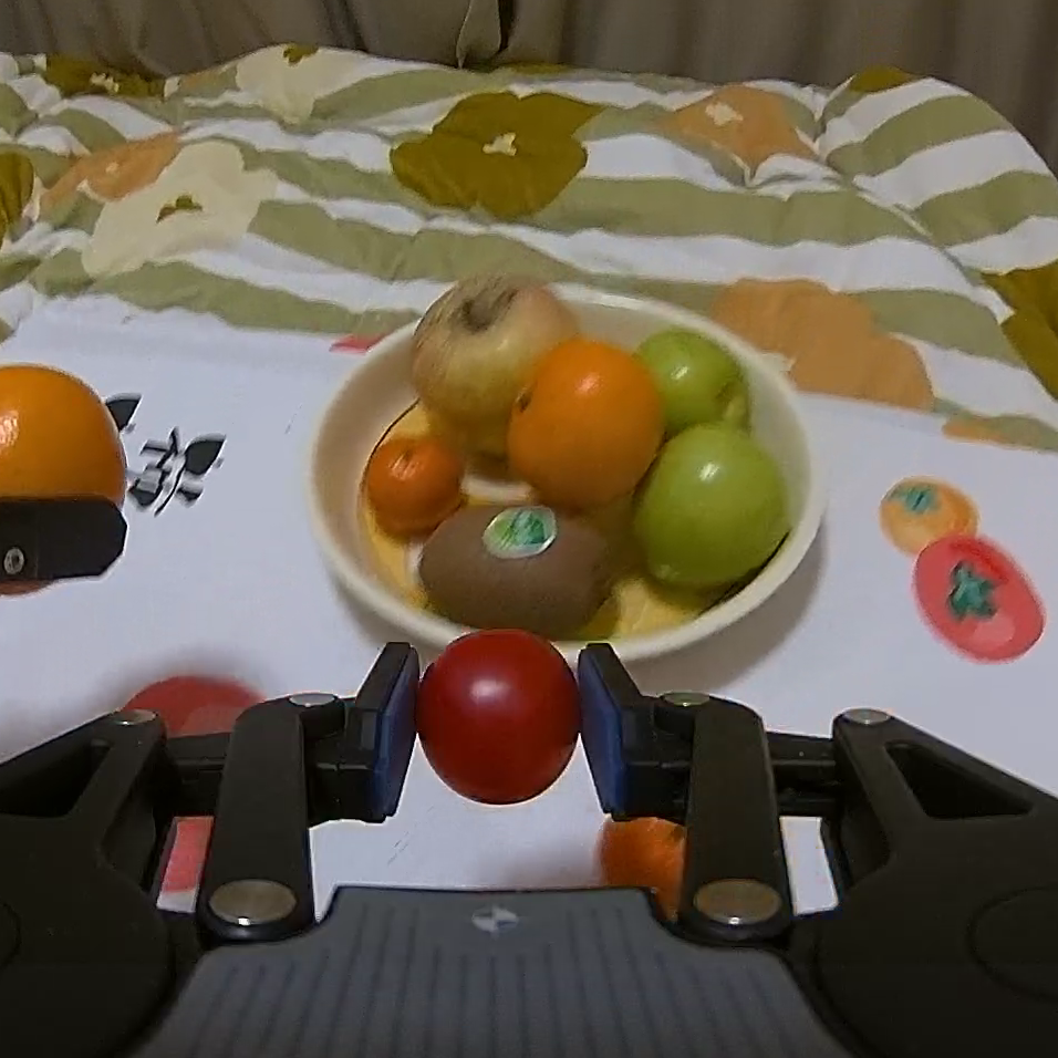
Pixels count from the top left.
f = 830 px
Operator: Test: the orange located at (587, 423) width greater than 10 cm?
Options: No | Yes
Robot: No
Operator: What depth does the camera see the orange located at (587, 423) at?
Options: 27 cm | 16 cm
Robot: 27 cm
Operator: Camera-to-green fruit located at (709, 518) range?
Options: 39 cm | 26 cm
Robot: 26 cm
